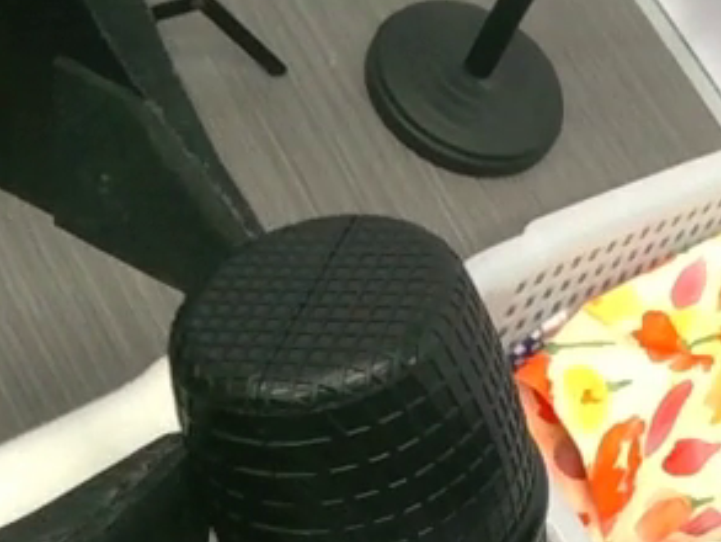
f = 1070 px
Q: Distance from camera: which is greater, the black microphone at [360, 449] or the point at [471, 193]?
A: the point at [471, 193]
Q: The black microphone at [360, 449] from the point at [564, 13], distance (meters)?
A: 0.576 metres
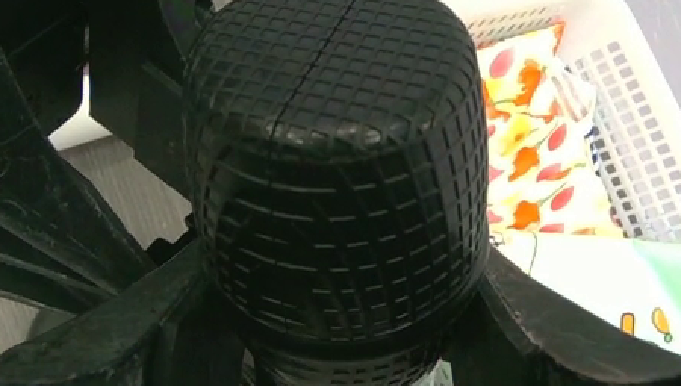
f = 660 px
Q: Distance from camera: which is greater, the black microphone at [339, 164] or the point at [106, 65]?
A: the point at [106, 65]
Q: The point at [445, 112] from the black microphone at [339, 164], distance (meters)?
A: 0.015 metres
